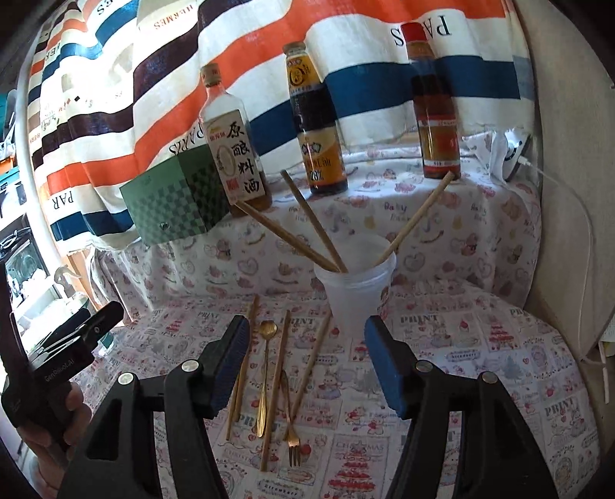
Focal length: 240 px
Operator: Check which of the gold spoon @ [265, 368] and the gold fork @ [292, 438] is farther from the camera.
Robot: The gold spoon.
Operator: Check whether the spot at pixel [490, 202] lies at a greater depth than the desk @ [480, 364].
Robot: Yes.
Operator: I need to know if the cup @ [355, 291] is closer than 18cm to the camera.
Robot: No.
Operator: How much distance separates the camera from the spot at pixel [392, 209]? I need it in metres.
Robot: About 0.296m.
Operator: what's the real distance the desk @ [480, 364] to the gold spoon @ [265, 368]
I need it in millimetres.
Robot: About 263mm.
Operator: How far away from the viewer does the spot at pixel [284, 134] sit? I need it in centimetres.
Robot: About 34.1cm.
